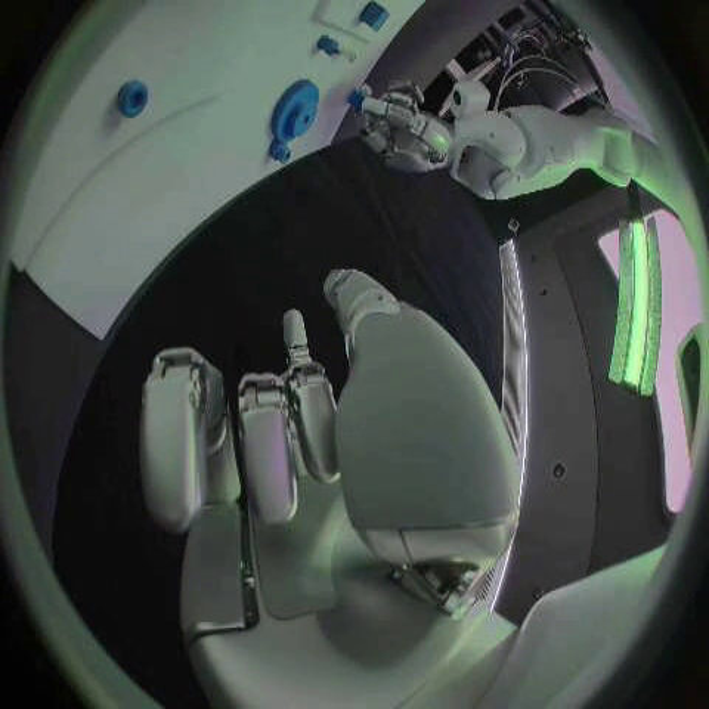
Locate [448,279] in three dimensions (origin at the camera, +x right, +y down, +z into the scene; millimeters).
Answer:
(620, -373, 1134)

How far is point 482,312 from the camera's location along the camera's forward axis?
1.373 m

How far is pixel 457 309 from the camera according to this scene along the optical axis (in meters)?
1.135

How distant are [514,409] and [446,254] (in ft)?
3.537

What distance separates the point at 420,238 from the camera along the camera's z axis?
1.031 metres

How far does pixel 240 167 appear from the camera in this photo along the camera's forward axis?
0.517ft

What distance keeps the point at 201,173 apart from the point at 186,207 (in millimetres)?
30

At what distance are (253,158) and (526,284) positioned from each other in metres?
2.491

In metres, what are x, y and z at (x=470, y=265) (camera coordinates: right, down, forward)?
(0.991, -0.584, 1.403)

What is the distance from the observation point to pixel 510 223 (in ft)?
6.485

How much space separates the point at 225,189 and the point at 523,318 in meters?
2.233

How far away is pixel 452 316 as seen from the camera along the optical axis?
1.088m

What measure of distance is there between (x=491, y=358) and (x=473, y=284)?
486 mm

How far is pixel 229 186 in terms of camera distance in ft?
0.546

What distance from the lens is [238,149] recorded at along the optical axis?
0.135 meters

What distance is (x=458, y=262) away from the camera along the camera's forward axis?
1.278 m

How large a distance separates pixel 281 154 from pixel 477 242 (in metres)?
2.145

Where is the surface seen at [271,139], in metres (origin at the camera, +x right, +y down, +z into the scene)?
(-0.086, -0.189, 0.162)
